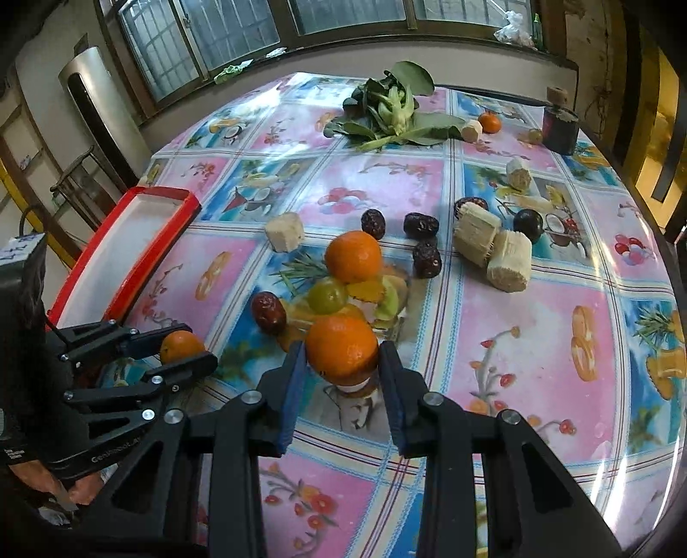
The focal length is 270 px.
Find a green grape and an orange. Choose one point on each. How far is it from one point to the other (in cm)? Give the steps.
Green grape: at (327, 295), depth ≈ 14.9 cm
Orange: at (354, 254), depth ≈ 14.8 cm
Offset in the image plane ≈ 2.7 cm
Depth offset = 14.9 - 14.8 = 0.1 cm
Distance = √(offset in the image plane² + depth offset²) = √(2.7² + 0.1²) = 2.7 cm
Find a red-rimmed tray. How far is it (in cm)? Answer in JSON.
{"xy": [134, 237], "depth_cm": 27.2}
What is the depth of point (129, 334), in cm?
13.5
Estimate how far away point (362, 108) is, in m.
0.31
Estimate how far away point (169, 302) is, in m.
0.20
